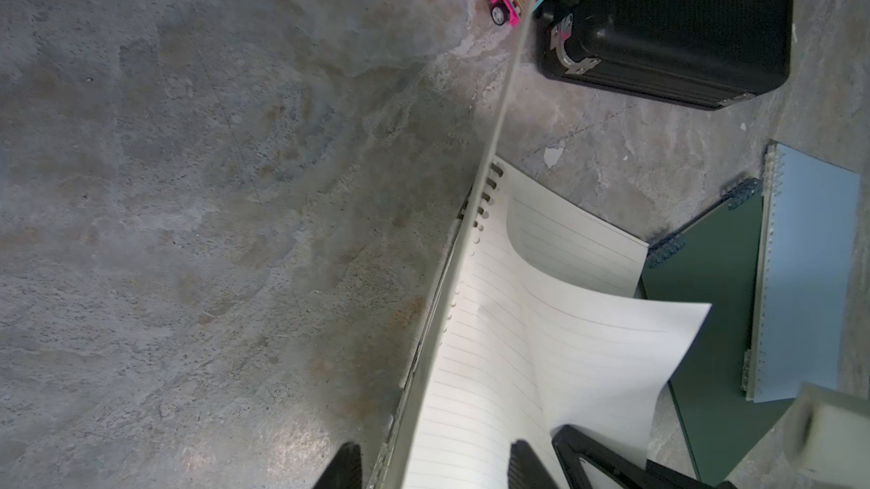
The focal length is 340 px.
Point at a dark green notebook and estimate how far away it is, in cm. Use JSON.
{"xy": [705, 270], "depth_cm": 33.9}
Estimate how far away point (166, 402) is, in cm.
19.8
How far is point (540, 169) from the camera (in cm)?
27.4
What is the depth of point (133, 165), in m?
0.188
